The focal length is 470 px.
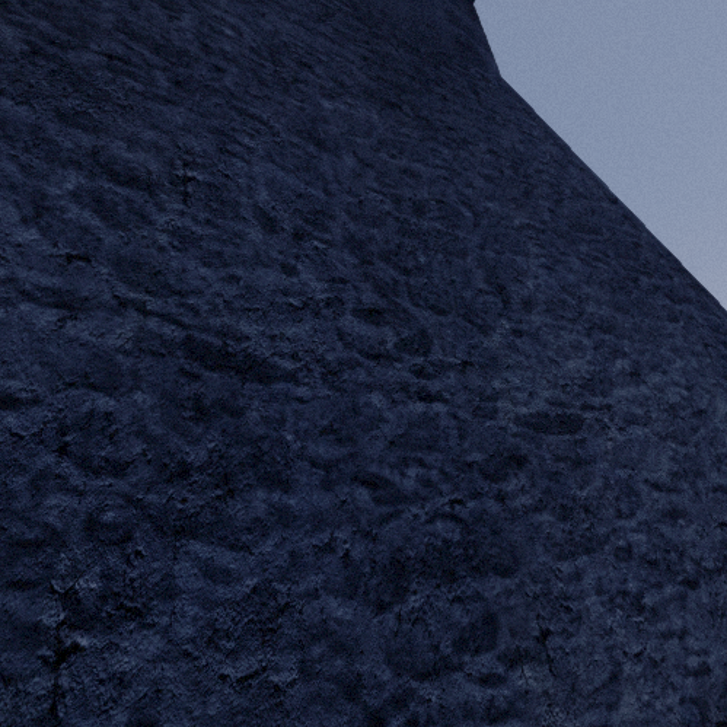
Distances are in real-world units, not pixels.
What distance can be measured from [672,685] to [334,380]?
87.7 inches

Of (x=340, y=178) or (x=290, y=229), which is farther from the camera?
(x=340, y=178)

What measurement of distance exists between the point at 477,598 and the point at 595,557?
0.76 m

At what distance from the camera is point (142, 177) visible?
212cm

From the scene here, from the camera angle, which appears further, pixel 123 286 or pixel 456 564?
pixel 456 564

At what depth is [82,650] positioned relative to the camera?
1.41 m

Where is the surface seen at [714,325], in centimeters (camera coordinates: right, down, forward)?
(285, -31, 367)

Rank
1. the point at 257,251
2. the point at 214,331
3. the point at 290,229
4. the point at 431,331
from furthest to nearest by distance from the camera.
the point at 431,331 > the point at 290,229 > the point at 257,251 > the point at 214,331

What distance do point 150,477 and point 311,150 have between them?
197 centimetres

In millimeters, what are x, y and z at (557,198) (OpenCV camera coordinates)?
(1509, -1278, 3571)

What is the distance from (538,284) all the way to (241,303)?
199cm

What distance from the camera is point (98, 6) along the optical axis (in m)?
2.37

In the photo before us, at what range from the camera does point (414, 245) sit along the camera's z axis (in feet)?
9.09

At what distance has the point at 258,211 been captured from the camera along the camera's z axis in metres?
2.35

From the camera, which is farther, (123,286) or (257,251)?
(257,251)

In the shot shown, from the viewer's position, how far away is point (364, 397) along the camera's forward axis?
2.23m

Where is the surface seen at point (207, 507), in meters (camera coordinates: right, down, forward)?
(-0.57, 0.53, 1.72)

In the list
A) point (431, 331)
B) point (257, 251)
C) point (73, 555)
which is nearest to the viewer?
point (73, 555)

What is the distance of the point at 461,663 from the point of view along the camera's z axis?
6.29 ft

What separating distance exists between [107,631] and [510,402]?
2052 mm

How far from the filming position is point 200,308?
6.58 feet

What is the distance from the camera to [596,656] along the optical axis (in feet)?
7.03

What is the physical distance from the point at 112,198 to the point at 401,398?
5.08 feet
